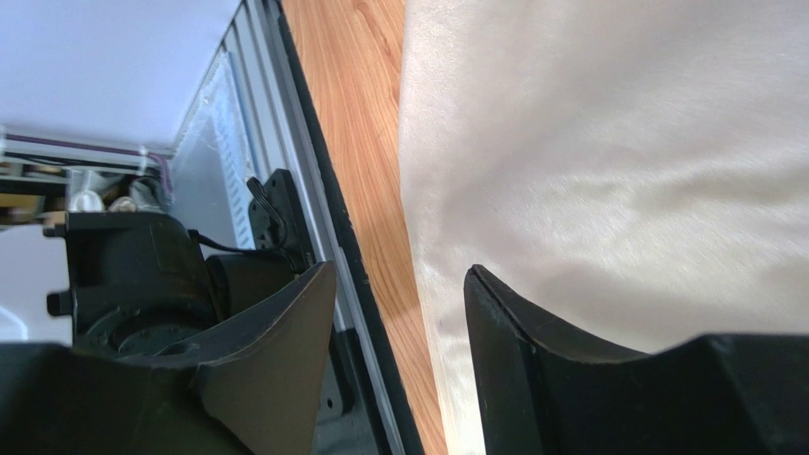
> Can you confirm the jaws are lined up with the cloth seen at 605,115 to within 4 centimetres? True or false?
false
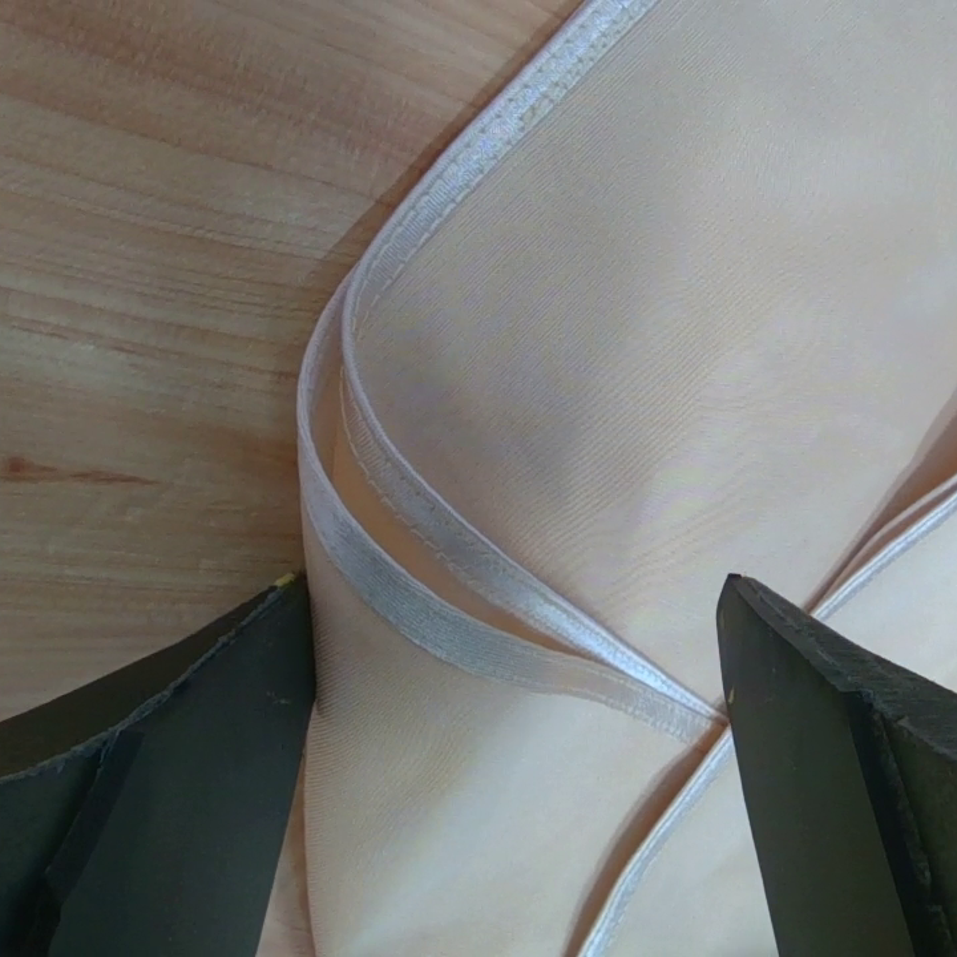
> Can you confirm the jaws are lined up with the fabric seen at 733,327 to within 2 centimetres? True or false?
false
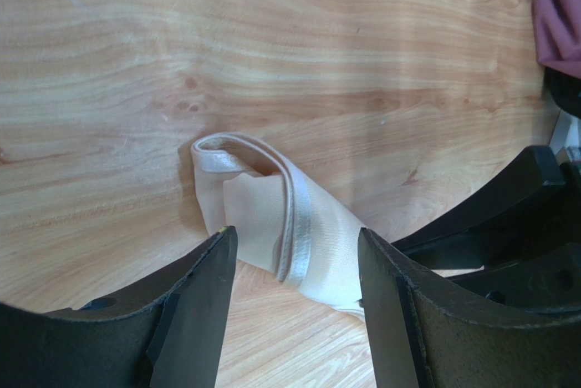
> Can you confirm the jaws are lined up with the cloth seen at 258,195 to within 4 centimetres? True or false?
true
